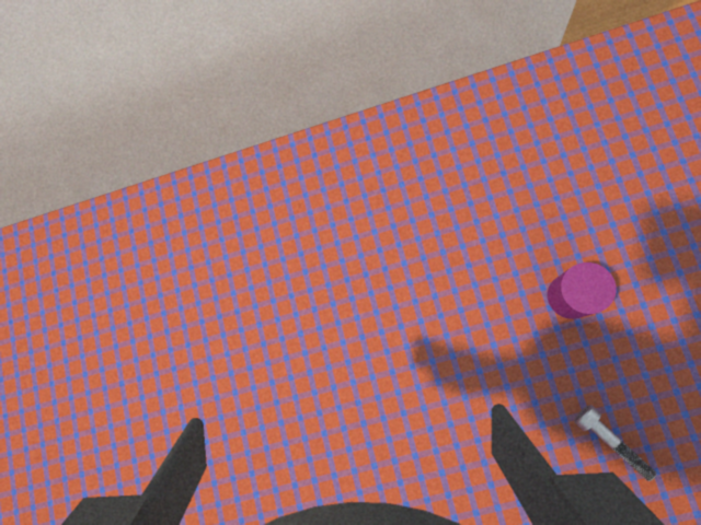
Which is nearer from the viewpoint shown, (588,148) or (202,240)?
(588,148)

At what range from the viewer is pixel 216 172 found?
0.41m

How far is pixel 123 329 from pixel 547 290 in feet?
1.00

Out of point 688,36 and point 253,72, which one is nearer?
point 688,36

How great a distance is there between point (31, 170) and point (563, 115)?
608 millimetres

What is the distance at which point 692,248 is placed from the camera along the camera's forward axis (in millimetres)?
343

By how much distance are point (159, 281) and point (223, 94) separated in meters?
0.29

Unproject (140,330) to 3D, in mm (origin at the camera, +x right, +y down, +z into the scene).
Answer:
(-156, 51, 397)

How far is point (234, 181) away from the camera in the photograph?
15.97 inches

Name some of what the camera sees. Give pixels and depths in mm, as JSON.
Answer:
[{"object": "cylinder", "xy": [582, 291], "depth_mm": 309}, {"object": "bolt", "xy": [610, 439], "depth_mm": 322}]

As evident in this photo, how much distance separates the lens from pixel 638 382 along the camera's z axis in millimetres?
335

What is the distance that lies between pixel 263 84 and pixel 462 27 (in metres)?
0.23

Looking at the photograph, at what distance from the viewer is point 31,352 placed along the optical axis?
409mm

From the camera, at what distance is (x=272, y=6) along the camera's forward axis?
0.49 meters

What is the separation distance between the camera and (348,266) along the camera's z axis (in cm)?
37.9

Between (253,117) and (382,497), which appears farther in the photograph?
(253,117)

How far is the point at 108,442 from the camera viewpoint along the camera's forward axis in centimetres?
38.6

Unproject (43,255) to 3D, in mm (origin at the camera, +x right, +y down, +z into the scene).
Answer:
(-243, -6, 422)
